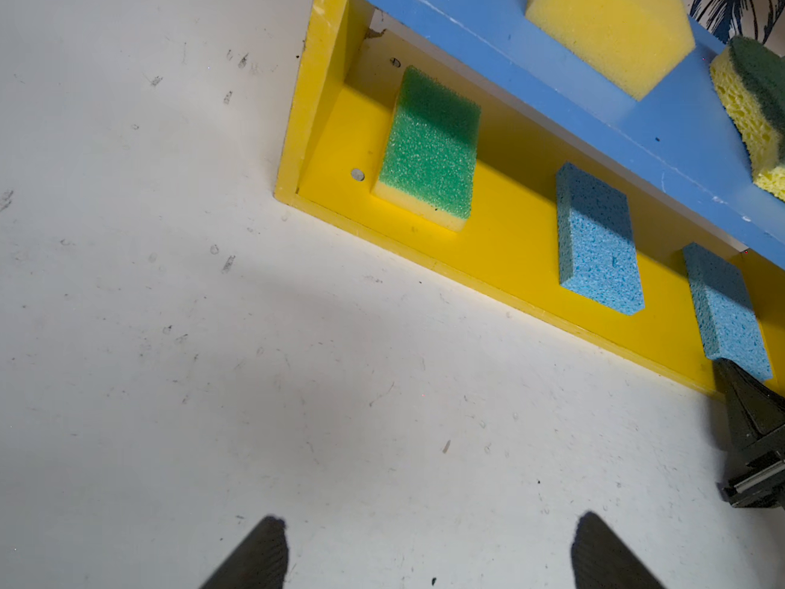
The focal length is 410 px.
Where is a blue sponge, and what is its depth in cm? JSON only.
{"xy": [596, 236], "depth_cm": 34.2}
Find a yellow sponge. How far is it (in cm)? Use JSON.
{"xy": [604, 3], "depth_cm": 16.6}
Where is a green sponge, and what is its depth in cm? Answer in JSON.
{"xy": [431, 149], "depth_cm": 29.1}
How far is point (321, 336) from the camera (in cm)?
23.3
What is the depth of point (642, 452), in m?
0.31
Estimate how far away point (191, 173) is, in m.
0.24
